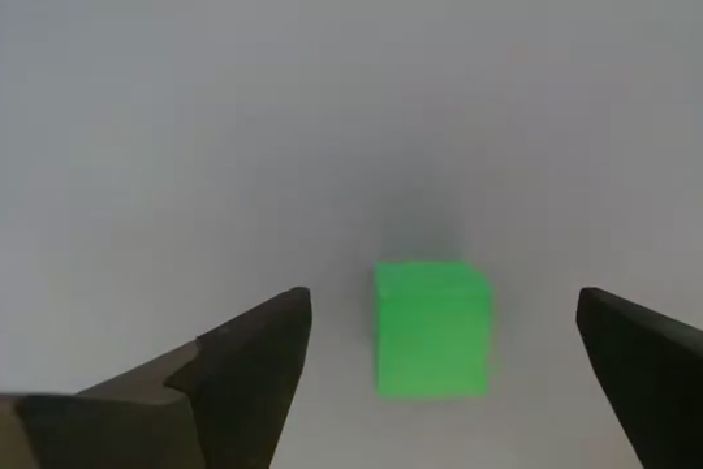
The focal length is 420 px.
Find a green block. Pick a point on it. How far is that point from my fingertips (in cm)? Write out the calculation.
Where the fingertips would meet: at (444, 312), depth ≈ 11.0 cm
Green block: at (432, 293), depth ≈ 10.7 cm
Forward = object depth − fingertip depth = 10.7 − 11.0 = -0.3 cm
Right of the fingertips ≈ -0.3 cm
Down from the fingertips ≈ -0.5 cm
Straight-line distance = √(forward² + right² + down²) = √((-0.3)² + (-0.3)² + (-0.5)²) = 0.7 cm
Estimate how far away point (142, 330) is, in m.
0.127
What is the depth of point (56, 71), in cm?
11.2
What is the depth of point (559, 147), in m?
0.136
